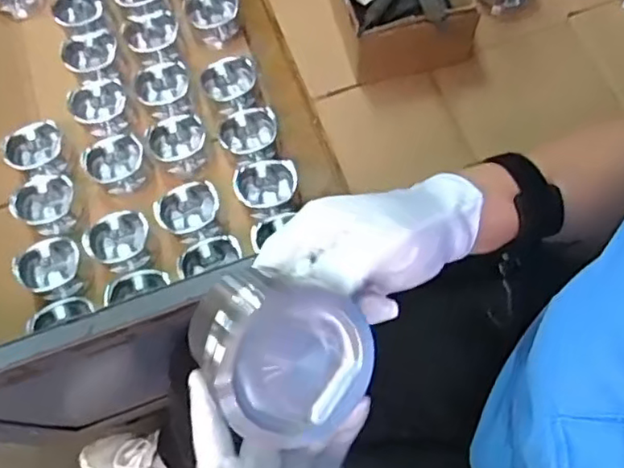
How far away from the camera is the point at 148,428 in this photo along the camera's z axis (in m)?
1.012

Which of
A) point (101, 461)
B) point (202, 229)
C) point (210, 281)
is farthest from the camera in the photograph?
point (101, 461)

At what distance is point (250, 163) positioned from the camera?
0.774 metres

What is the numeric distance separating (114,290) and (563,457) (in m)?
0.564

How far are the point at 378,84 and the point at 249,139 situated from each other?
17.9cm

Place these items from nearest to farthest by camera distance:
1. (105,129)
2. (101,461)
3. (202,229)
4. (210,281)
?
(210,281) < (202,229) < (105,129) < (101,461)

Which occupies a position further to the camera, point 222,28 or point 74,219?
point 222,28

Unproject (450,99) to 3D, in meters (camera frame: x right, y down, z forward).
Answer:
(0.175, -0.170, 0.766)

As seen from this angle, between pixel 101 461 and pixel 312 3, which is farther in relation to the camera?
pixel 101 461

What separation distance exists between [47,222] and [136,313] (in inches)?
12.42

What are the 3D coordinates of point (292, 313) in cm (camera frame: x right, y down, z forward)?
(-0.9, 3.6, 27.1)

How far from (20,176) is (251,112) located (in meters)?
0.313

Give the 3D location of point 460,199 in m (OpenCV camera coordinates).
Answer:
(0.082, -0.019, 0.334)

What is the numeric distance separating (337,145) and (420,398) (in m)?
0.359

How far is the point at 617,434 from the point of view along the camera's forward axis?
9.82 inches

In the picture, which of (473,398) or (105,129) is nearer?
(473,398)

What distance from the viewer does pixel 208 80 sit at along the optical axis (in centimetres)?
81.8

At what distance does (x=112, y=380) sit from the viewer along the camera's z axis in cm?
91.1

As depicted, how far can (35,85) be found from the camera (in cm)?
85.0

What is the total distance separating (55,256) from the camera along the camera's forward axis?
0.752 m

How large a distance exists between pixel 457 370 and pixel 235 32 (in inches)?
22.38

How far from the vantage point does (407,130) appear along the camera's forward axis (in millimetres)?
769

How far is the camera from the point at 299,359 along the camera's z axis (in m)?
0.274
